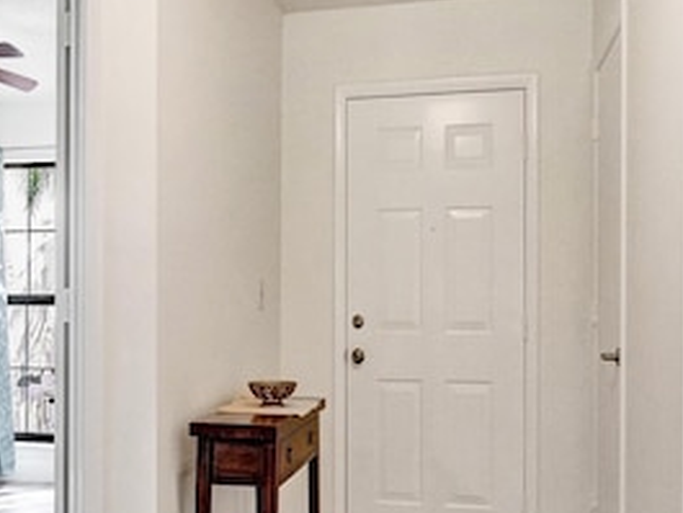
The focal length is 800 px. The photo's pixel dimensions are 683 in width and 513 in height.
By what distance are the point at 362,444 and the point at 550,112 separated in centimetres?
167

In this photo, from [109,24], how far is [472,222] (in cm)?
190

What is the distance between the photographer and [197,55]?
2623mm

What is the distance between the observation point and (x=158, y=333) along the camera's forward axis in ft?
7.26

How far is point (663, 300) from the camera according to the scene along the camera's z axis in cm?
217

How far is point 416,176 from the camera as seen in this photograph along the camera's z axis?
11.8 ft

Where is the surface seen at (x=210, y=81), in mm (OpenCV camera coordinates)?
(-448, -585, 2739)

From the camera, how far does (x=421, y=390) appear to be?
3.53m

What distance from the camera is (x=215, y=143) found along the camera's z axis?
276 cm

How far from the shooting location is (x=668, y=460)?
2.07 m

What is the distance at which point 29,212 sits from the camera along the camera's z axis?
554cm

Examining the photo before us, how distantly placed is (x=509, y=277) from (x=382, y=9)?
1.33 m

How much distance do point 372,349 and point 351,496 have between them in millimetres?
675

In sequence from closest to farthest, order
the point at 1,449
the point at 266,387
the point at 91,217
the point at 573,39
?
the point at 91,217, the point at 266,387, the point at 573,39, the point at 1,449

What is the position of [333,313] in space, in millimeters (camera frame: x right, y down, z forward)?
(-39, 263, 3603)

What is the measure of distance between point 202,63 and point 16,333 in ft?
11.7

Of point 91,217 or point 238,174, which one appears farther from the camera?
point 238,174

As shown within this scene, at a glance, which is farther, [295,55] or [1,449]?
[1,449]

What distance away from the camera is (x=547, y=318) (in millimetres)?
3459

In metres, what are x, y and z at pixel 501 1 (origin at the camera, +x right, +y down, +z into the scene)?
(0.69, -1.10, 3.60)

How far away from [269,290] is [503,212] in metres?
1.07

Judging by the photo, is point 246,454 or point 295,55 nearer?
point 246,454

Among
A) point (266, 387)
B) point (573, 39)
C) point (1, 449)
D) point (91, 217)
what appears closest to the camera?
point (91, 217)
